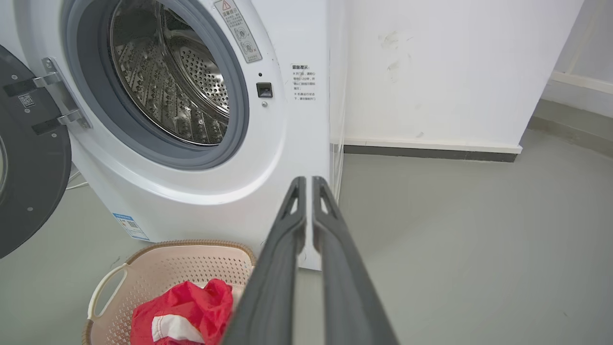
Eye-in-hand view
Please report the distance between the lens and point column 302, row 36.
28.5 centimetres

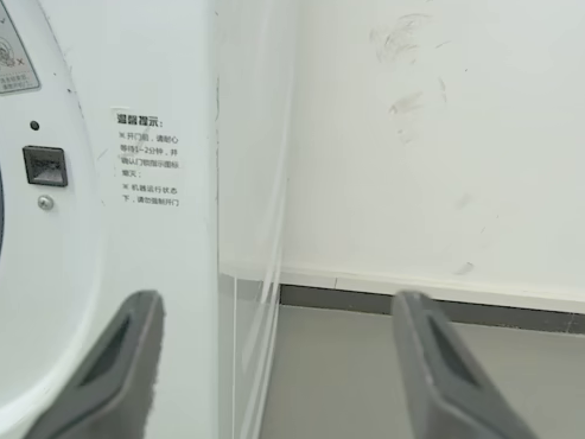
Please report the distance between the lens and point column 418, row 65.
85.8 centimetres

